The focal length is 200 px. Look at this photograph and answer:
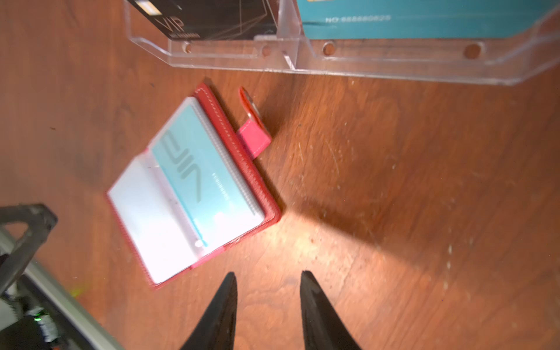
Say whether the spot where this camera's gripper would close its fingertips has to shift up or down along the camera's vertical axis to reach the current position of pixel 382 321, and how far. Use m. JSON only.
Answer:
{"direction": "down", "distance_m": 0.035}

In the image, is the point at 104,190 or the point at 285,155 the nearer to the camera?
the point at 285,155

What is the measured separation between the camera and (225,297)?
0.074m

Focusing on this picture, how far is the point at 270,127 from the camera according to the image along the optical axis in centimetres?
12.6

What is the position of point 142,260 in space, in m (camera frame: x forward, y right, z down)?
(0.187, -0.120, 0.080)

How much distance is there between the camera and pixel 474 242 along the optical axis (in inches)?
3.76

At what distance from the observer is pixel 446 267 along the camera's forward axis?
10.2cm

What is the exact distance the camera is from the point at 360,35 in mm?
96

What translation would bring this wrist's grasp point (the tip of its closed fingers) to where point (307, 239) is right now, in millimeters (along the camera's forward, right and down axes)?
(33, 26, -9)

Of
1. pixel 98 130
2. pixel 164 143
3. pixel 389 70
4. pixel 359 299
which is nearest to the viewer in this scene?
pixel 389 70

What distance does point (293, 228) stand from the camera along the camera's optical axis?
13.0cm

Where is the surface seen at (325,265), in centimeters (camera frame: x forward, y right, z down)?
(12.6, 3.6, 5.7)

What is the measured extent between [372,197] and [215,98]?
116mm

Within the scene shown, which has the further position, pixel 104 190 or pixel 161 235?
pixel 104 190

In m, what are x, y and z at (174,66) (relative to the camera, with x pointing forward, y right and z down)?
(0.148, -0.071, -0.073)

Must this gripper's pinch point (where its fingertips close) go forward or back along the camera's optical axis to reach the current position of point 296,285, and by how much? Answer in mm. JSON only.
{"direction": "forward", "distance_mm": 41}

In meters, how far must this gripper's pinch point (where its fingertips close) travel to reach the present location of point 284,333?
0.083

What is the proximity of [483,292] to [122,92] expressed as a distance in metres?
0.277

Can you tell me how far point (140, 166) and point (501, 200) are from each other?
228mm

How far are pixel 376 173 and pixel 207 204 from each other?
0.112m

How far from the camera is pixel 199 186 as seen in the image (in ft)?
0.472

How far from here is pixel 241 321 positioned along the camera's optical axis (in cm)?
16.1

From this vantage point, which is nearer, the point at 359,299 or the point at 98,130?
the point at 359,299

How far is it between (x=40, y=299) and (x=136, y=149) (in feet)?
1.131

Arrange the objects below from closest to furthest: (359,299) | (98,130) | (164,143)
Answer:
(359,299) → (164,143) → (98,130)

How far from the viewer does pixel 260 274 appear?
0.145 meters

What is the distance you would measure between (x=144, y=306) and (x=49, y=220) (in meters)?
0.139
